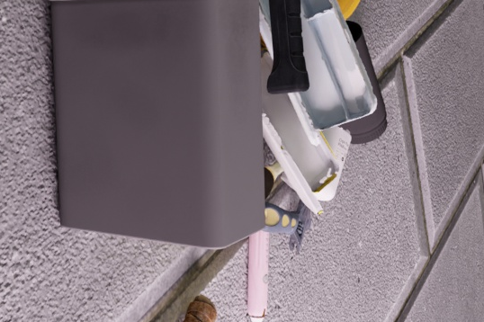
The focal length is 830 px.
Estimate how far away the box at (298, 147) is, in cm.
105.5
